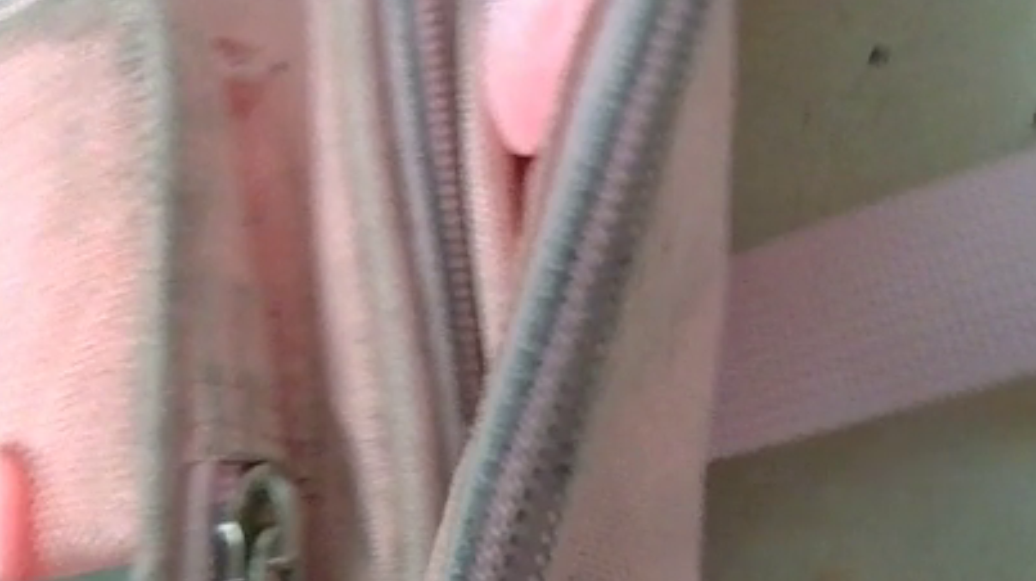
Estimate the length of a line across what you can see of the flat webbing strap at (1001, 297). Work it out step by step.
Physical span ≈ 2.4 cm
Opposite edges: (971, 173), (1020, 375)
Span in the image = sqrt((1020 - 971)^2 + (375 - 173)^2) = 208 px
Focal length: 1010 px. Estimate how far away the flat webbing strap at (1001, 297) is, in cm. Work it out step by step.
Depth = focal length * physical span / span in the image = 1010 * 2.4 / 208 = 11.7 cm
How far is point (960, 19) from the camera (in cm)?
11.9
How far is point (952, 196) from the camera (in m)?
0.116
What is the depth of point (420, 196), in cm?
12.0
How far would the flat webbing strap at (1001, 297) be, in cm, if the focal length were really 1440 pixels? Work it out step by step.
Depth = focal length * physical span / span in the image = 1440 * 2.4 / 208 = 16.6 cm
